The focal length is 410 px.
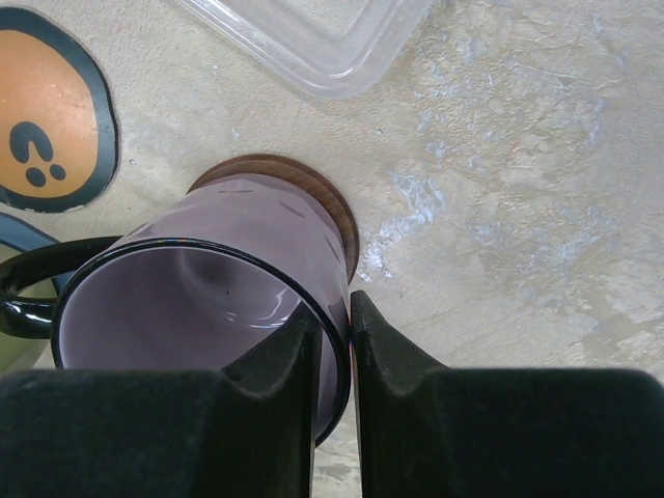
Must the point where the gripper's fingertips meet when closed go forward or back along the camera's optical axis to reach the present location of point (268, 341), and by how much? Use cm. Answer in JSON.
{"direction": "back", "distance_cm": 5.4}

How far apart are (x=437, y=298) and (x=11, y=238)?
225mm

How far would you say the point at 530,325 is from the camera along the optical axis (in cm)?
21.8

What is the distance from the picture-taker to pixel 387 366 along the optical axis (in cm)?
7.9

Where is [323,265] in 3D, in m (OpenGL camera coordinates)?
(-0.005, -0.003, -0.131)

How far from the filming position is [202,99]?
177 mm

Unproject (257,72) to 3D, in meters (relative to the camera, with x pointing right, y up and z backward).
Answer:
(-0.034, 0.077, -0.171)

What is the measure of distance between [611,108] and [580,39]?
0.104ft

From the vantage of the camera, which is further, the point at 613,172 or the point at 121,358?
the point at 613,172

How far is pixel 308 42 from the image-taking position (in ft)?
0.539

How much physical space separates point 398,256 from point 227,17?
12.9 cm

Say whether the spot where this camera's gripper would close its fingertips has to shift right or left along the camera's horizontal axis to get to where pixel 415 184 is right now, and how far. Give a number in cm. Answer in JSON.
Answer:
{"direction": "right", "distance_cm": 3.6}

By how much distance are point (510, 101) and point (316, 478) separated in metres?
0.266

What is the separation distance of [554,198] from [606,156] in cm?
2.7

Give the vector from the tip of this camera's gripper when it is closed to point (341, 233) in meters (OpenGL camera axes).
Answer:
(0.003, 0.026, -0.045)

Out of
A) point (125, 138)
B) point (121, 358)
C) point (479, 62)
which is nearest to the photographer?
point (121, 358)

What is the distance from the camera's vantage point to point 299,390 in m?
0.074

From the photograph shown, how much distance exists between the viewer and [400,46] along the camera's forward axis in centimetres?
16.3

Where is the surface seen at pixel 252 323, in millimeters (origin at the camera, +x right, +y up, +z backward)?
(-43, -34, -204)

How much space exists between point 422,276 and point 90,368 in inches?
5.83

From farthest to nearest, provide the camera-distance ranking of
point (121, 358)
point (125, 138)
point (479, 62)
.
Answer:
point (125, 138), point (479, 62), point (121, 358)

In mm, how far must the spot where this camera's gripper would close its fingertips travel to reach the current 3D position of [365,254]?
59

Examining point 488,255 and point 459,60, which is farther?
point 488,255

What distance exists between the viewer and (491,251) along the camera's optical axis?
20.0 centimetres

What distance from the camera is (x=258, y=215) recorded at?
130mm

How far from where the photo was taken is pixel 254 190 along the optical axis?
156mm
